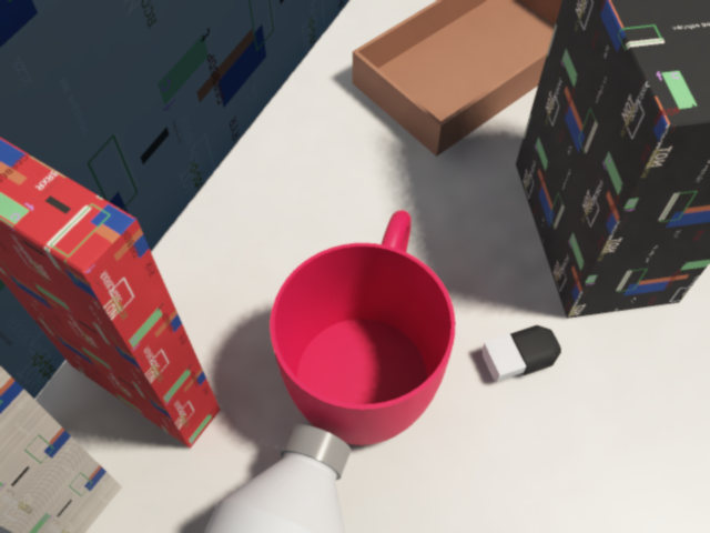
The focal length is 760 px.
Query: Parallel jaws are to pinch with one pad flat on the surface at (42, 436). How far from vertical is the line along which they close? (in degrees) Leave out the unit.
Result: 90
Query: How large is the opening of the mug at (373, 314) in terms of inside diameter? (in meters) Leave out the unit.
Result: 0.080
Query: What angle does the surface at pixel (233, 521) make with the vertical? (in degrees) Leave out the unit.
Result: 58
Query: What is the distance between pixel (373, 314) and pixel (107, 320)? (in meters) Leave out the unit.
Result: 0.176
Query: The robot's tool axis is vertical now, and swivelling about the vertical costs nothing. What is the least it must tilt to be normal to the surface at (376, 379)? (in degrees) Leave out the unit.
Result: 0
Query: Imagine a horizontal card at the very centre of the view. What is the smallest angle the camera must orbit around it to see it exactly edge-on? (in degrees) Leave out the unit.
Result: 59
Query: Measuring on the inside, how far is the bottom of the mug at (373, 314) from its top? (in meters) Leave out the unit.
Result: 0.066
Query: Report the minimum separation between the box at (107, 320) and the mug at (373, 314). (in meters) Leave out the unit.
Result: 0.033
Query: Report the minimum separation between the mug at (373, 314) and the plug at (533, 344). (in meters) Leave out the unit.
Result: 0.028
